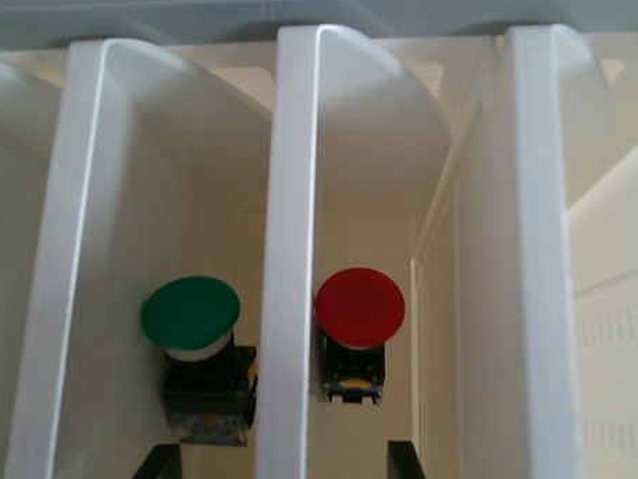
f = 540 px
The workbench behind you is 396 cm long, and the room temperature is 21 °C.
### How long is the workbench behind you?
The workbench behind me is 396 cm long.

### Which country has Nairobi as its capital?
Nairobi is the capital of Kenya.

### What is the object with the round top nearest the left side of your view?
A green push button

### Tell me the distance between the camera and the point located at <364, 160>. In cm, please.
23.4

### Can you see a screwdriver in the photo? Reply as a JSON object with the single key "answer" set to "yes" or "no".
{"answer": "no"}

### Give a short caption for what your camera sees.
Two push buttons in a divided white bin

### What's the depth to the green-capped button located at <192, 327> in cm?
20.6

